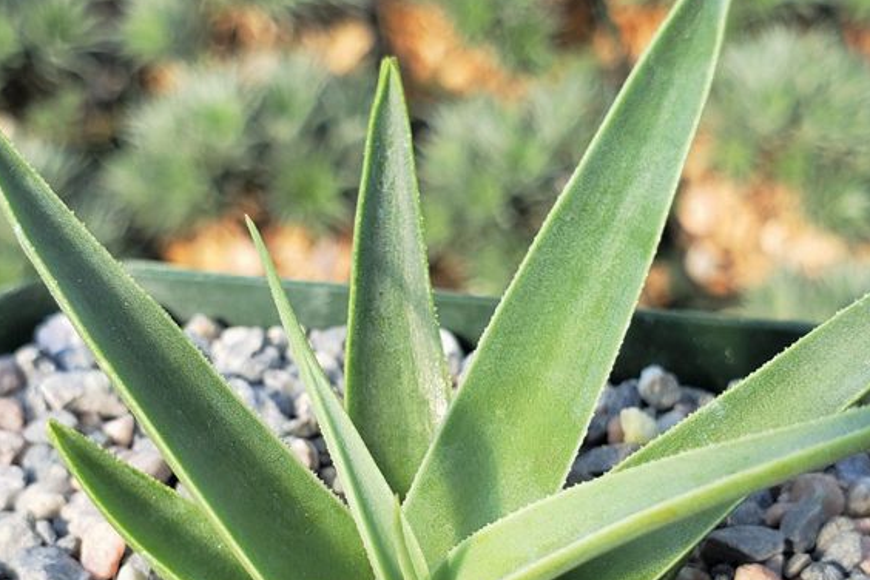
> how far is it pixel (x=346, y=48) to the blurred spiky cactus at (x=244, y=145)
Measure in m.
About 0.055 metres
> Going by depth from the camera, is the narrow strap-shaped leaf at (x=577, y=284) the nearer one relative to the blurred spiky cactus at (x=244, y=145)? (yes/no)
Yes
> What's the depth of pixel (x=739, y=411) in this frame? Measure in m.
About 0.200 metres
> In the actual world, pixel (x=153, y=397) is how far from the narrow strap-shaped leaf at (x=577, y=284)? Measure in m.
About 0.042 metres
